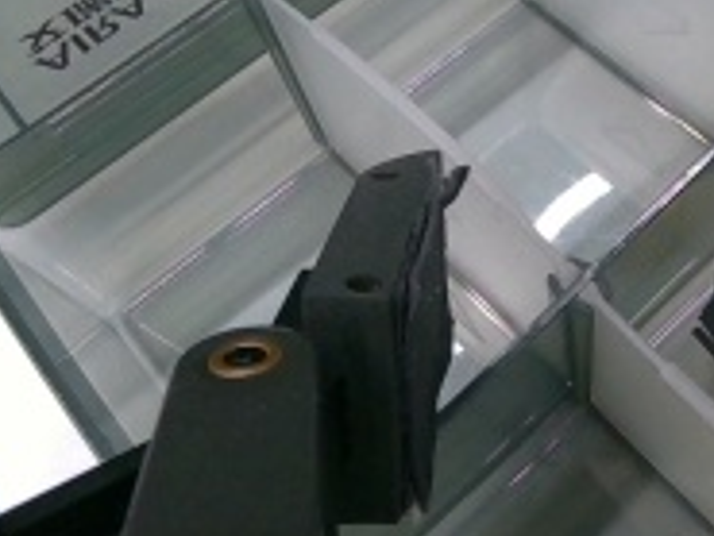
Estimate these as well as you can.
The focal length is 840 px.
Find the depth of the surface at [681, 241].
approximately 99 mm

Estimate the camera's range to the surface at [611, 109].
approximately 142 mm

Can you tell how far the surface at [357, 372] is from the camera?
approximately 68 mm

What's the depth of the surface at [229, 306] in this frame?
approximately 144 mm

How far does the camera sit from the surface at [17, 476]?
approximately 142 mm

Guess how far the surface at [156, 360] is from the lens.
approximately 142 mm

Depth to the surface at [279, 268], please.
approximately 145 mm

